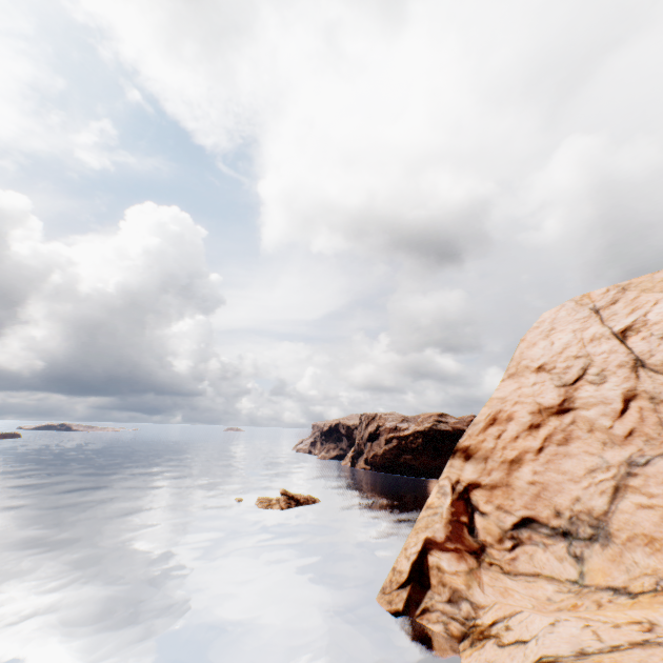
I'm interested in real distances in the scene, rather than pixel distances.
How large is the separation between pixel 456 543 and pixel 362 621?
9.36m

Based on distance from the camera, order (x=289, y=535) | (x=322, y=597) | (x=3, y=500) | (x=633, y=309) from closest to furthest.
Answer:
(x=322, y=597) → (x=633, y=309) → (x=289, y=535) → (x=3, y=500)

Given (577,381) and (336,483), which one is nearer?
(577,381)

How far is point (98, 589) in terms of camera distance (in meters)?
25.8

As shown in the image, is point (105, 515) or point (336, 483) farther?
point (336, 483)

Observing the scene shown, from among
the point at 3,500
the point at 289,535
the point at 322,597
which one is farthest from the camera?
the point at 3,500

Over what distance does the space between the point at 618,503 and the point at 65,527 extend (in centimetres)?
5413

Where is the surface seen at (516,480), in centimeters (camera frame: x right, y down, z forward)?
(1648, 1332, 3012)

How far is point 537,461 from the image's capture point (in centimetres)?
2966

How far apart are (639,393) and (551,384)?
6.90 metres

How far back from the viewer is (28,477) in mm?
66503

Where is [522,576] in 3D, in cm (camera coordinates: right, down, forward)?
(1420, 1821, 2511)

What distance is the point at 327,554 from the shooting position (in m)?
34.2

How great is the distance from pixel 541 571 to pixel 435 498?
30.2ft

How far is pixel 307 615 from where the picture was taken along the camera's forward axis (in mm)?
23473

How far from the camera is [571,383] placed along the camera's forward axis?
31547mm

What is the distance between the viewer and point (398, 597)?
970 inches

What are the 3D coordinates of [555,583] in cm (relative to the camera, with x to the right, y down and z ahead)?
(1591, 1795, 2404)

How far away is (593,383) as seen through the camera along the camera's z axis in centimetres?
3002

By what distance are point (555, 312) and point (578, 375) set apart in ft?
32.0

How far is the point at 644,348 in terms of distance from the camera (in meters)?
28.1

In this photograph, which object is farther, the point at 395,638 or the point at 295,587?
the point at 295,587

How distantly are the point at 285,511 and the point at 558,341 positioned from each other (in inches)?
1634
